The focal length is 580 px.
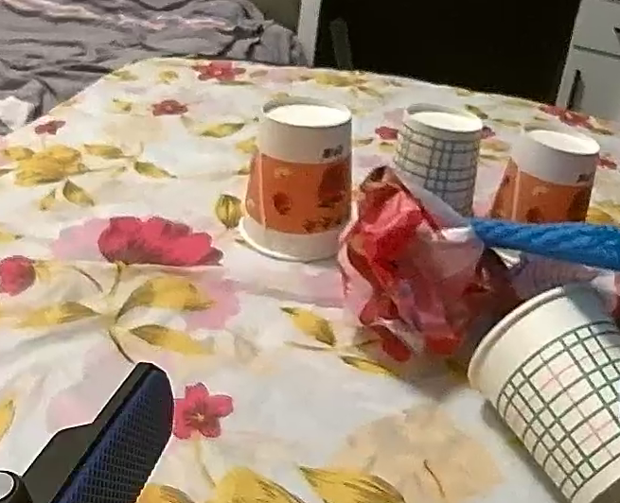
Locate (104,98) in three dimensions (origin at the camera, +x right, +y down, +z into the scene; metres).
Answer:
(-0.212, -0.150, 0.546)

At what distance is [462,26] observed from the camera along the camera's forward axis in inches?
61.06

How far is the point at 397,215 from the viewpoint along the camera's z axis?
242 mm

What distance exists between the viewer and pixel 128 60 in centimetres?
108.1

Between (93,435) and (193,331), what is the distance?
19.0cm

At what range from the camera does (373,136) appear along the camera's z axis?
0.52m

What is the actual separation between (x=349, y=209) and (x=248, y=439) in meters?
0.17

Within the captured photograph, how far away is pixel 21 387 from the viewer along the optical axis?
23.3 cm

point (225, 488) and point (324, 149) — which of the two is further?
point (324, 149)

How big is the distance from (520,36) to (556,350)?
58.42 inches

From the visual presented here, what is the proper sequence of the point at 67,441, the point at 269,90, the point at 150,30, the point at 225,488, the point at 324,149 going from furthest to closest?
the point at 150,30
the point at 269,90
the point at 324,149
the point at 225,488
the point at 67,441

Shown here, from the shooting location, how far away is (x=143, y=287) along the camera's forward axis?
0.30m

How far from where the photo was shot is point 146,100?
0.55 metres

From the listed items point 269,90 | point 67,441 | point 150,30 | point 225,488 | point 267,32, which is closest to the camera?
point 67,441

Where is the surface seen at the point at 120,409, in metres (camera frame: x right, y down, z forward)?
(-0.035, 0.028, 0.097)

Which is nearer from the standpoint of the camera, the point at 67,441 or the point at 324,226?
the point at 67,441

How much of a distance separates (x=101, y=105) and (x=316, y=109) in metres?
0.29

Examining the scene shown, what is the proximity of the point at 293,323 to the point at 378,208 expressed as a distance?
8.0 centimetres

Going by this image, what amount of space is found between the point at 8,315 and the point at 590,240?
0.921ft

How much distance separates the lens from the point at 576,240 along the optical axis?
0.22 meters

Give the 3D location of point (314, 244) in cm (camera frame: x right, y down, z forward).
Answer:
(0.3, -0.4, 33.6)

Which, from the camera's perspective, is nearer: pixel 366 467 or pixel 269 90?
pixel 366 467

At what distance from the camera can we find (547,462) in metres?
0.20
